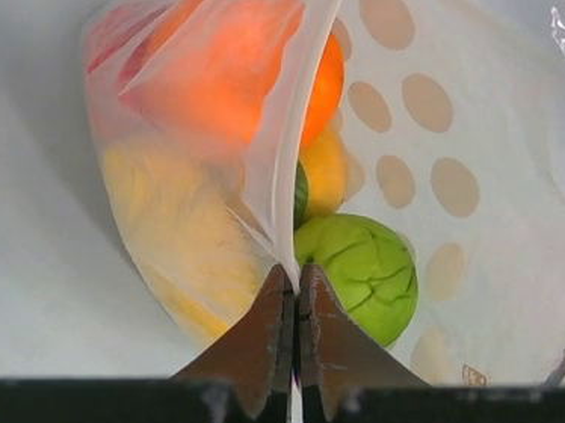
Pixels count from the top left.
Identify the one closer to the camera: the surface at (x=15, y=136) or the surface at (x=395, y=260).
Answer: The surface at (x=395, y=260)
Seen from the camera, which is farther off, the surface at (x=325, y=352) or the surface at (x=61, y=266)?
Answer: The surface at (x=61, y=266)
For this image, determine the depth of the surface at (x=97, y=163). I need it in inches. No need to be exact.
Answer: Around 13 inches
How far does the camera sit from the surface at (x=156, y=319)? I need it in inches. No need to be exact.
Answer: Around 14 inches
distance from the surface at (x=325, y=352) to the surface at (x=156, y=319)? I need it in inches. No need to be exact.
Answer: Around 11 inches
